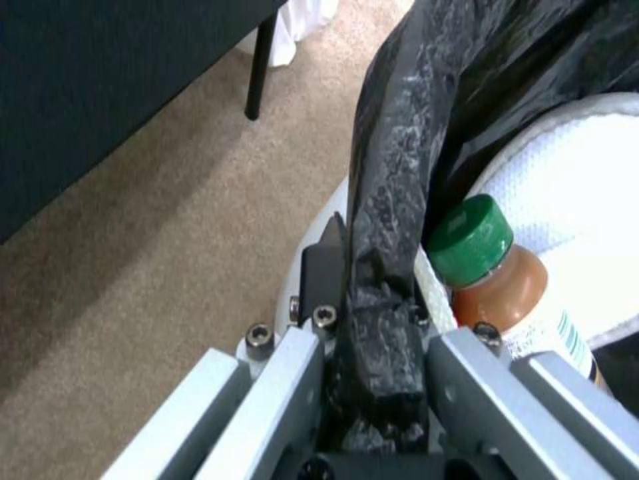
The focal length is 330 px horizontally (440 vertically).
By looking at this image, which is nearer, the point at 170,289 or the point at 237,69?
the point at 170,289

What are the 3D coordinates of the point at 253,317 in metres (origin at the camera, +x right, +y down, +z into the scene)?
(-0.090, 0.081, 0.450)

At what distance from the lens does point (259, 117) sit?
1.914 feet

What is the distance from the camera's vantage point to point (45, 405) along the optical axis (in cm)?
33.8

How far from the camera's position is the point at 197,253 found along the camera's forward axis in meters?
0.45

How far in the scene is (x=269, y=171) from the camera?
548 mm

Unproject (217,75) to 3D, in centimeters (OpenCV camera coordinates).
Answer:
(-18.2, -22.0, 58.5)

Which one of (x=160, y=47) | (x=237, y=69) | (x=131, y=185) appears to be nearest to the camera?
(x=160, y=47)

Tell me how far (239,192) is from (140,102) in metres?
0.25

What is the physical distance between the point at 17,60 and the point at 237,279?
0.31 m

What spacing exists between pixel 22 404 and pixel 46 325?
0.204 feet

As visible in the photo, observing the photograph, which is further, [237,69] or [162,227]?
[237,69]

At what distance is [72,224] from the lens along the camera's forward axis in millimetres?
410

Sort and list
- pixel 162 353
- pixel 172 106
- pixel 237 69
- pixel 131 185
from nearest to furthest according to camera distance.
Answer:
1. pixel 162 353
2. pixel 131 185
3. pixel 172 106
4. pixel 237 69

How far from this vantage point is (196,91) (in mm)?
556

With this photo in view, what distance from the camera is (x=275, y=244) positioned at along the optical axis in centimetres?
50.2

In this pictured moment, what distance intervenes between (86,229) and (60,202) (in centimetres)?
4.2

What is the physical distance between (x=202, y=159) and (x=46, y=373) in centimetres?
28.2

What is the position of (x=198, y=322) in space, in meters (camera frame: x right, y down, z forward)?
(-0.155, 0.081, 0.421)

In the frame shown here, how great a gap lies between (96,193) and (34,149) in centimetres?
25.6

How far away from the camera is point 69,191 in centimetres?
42.3

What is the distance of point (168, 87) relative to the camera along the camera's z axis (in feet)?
0.96
